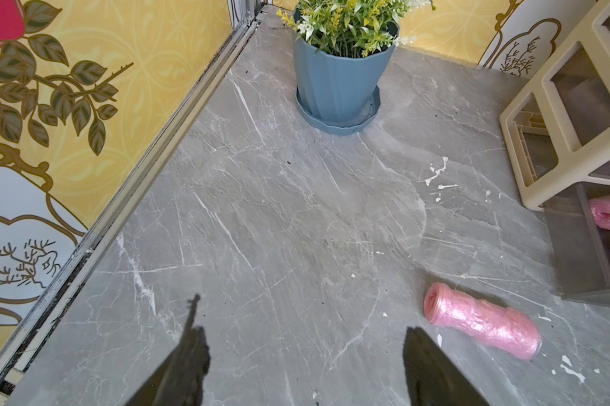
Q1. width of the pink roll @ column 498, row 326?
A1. Probably around 0.037 m.

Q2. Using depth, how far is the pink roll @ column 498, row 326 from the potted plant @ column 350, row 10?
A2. Looks like 0.334 m.

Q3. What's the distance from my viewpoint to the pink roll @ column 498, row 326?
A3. Close to 0.289 m.

